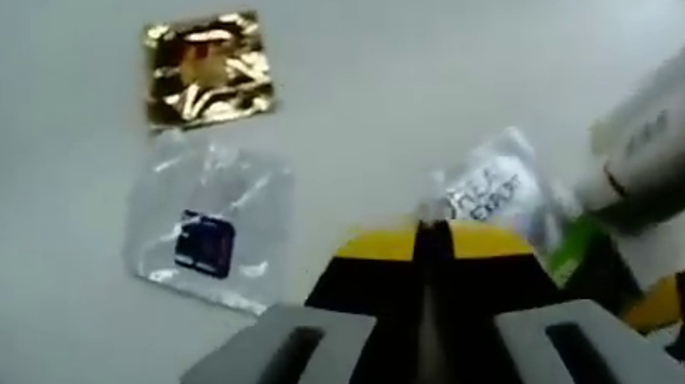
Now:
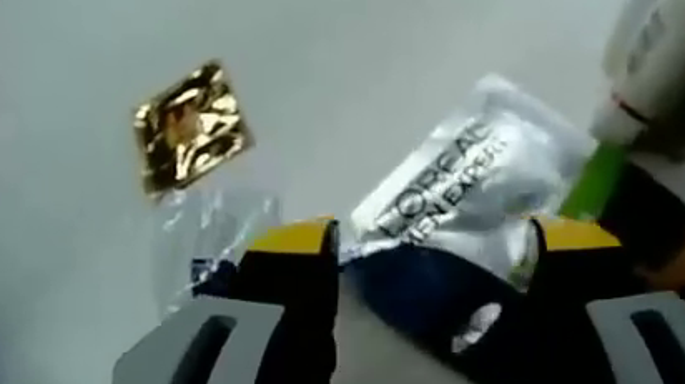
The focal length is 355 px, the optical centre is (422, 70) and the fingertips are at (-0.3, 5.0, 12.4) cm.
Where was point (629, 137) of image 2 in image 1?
[603, 204]
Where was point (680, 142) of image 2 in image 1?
[641, 219]
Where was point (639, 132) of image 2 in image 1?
[613, 202]
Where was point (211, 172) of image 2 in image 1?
[225, 123]
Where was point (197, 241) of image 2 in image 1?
[193, 192]
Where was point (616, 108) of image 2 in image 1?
[603, 179]
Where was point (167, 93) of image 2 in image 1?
[190, 24]
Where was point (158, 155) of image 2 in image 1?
[167, 85]
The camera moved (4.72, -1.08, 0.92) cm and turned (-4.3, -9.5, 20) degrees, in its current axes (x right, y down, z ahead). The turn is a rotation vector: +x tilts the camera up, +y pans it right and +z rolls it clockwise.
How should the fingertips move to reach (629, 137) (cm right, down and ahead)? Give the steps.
Match in image 1: (603, 204)
Lens distortion: too large to triangulate
Depth ≈ 13.5 cm
Right of the camera ≈ 9.1 cm
Down from the camera ≈ 3.0 cm
From the fingertips = (right, down, depth) − fingertips = (9.1, 3.0, 13.5) − (-0.3, 5.0, 12.4) = (9.4, -2.0, 1.1) cm
Between the fingers? no
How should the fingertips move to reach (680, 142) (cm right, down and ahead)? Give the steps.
Match in image 1: (641, 219)
Lens distortion: too large to triangulate
Depth ≈ 13.1 cm
Right of the camera ≈ 12.1 cm
Down from the camera ≈ 3.4 cm
From the fingertips = (right, down, depth) − fingertips = (12.1, 3.4, 13.1) − (-0.3, 5.0, 12.4) = (12.4, -1.6, 0.7) cm
Between the fingers? no
